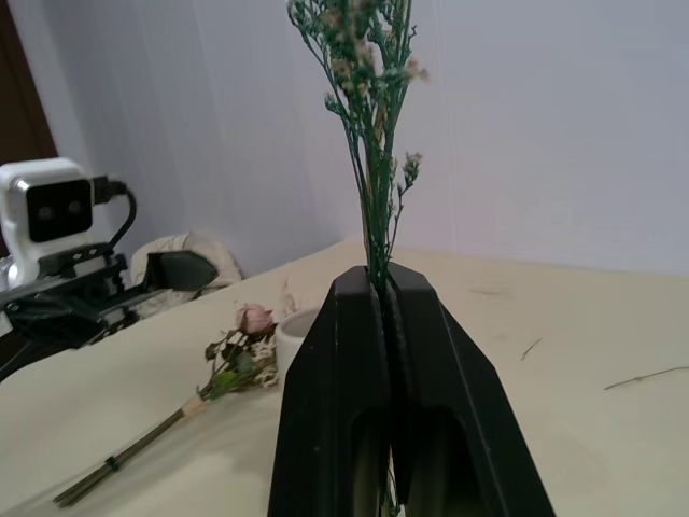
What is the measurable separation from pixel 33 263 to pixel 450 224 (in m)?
0.680

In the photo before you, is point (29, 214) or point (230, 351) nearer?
point (29, 214)

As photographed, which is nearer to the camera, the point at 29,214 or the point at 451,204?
the point at 29,214

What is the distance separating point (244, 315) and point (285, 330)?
0.618ft

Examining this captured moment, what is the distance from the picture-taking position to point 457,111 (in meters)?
0.729

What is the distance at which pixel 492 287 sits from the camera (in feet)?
2.162

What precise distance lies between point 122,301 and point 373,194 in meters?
0.219

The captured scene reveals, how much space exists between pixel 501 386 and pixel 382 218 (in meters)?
0.036

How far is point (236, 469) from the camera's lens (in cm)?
35.9

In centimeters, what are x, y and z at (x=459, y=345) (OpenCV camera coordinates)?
(1.9, 1.4, 6.9)

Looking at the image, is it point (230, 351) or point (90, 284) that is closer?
point (90, 284)

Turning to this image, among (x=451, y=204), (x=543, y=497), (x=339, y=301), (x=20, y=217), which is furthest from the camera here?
(x=451, y=204)

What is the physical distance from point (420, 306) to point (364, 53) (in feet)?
0.156

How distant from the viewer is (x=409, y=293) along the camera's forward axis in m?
0.077

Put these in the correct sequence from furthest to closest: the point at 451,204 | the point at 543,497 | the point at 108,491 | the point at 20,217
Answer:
the point at 451,204 > the point at 108,491 > the point at 20,217 > the point at 543,497

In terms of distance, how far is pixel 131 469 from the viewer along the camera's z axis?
37.5cm

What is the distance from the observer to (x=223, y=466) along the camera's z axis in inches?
14.26

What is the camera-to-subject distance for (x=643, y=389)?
370mm

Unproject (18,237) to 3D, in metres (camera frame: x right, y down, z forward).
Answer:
(-0.184, -0.011, 0.242)

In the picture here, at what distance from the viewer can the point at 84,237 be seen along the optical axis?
27.0cm

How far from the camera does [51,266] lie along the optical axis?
0.254 meters

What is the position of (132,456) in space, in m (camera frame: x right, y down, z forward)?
(-0.190, 0.185, 0.390)
